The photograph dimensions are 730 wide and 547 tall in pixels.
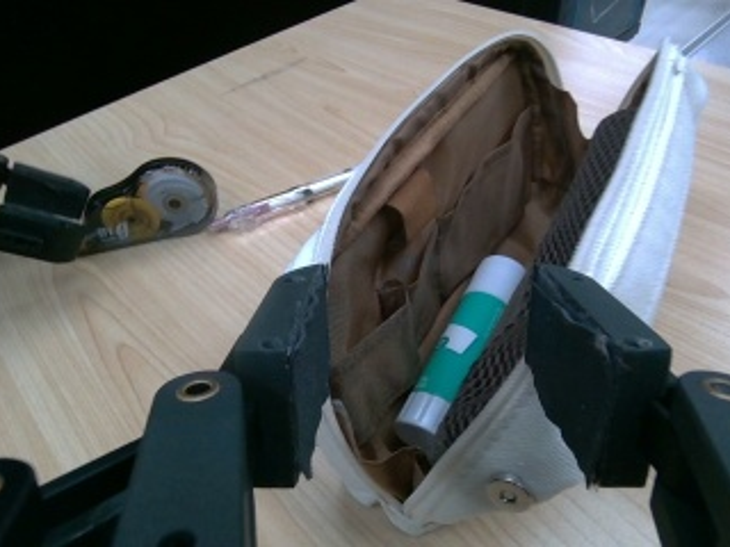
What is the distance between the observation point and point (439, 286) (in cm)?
22.2

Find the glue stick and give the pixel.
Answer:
(466, 343)

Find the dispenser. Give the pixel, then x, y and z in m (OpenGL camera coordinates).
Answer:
(151, 199), at (-0.121, 0.042, -0.288)

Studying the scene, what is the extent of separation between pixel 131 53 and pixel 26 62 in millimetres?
183

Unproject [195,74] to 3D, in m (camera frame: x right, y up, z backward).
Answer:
(-0.159, 0.188, -0.472)

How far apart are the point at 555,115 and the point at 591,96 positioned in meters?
0.15

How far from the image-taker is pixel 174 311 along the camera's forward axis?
10.54 inches

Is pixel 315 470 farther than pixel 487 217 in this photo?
No

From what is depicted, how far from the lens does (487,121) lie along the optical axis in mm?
220

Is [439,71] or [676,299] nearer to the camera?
[676,299]

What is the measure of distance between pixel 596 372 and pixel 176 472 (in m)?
0.06

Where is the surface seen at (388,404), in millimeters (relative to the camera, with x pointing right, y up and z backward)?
(9, -50, -190)

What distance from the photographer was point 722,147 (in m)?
0.32

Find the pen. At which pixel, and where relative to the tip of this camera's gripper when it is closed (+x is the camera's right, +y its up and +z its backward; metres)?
(284, 203), offset (-0.064, 0.052, -0.200)

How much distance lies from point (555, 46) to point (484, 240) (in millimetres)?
296

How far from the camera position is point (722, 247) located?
25.5cm

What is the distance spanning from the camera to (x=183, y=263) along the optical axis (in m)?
0.29

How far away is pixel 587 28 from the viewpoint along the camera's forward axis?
1.48m

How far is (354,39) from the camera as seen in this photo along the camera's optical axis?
490 millimetres
